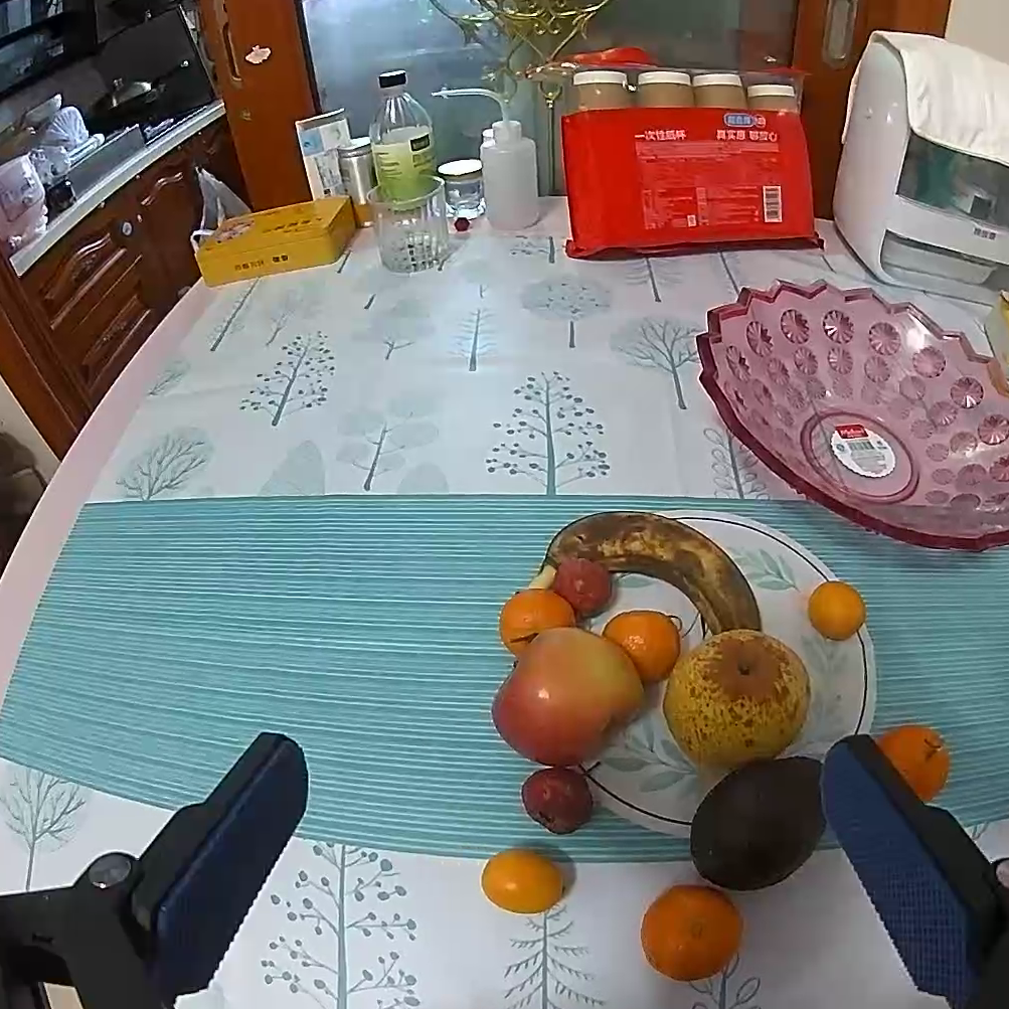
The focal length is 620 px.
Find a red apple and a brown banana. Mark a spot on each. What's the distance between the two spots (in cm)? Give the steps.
Red apple: at (574, 684), depth: about 26.6 cm
Brown banana: at (664, 548), depth: about 35.0 cm
Gap across the image: about 8.1 cm
Depth gap = 35.0 - 26.6 = 8.4 cm
Total distance = sqrt(gap across the image^2 + depth gap^2) = sqrt(8.1^2 + 8.4^2) = 11.7 cm
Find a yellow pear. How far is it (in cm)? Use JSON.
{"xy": [737, 698], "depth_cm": 26.6}
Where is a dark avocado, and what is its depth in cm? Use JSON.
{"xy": [760, 825], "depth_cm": 23.9}
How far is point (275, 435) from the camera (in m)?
0.453
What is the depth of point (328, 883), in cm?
27.1
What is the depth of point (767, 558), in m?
0.377
